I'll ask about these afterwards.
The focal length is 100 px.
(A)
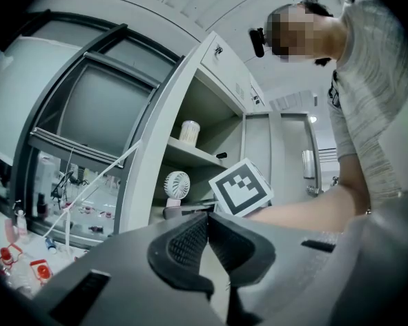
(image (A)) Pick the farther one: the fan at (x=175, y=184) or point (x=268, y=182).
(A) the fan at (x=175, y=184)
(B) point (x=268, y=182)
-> B
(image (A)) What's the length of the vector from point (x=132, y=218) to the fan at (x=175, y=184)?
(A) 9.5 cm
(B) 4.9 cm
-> A
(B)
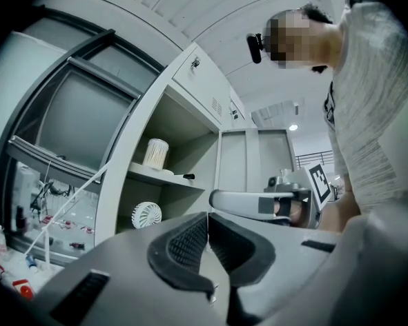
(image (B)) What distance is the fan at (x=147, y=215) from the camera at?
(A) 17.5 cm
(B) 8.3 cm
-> A
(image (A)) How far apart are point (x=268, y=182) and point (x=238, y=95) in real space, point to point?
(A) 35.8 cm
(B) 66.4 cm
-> A
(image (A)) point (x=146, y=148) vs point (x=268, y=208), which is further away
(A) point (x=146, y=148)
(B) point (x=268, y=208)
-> A
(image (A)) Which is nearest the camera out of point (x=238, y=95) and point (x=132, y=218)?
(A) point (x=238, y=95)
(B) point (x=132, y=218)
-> B
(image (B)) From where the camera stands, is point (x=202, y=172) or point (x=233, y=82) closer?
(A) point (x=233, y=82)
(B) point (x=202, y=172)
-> B
